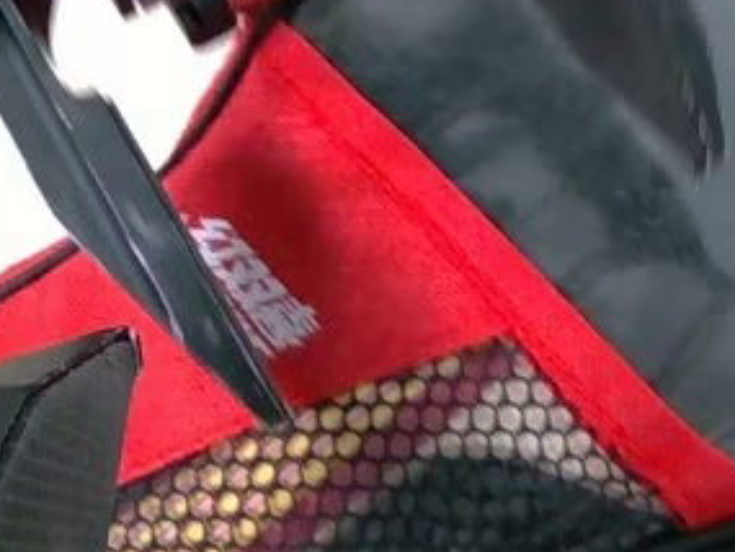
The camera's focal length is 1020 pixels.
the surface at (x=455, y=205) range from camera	20.1 centimeters
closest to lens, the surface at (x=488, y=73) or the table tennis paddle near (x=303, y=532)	the table tennis paddle near (x=303, y=532)
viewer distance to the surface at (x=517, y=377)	18.5 centimeters
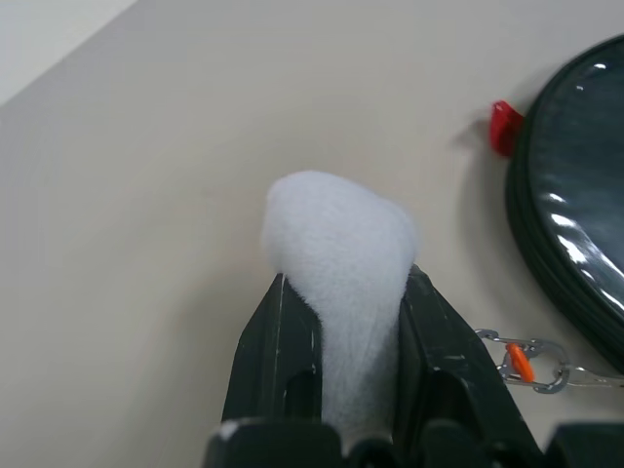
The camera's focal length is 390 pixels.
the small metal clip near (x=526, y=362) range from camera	13.5 centimeters
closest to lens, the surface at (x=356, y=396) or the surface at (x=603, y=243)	the surface at (x=356, y=396)
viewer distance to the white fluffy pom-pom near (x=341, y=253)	7.7 centimeters
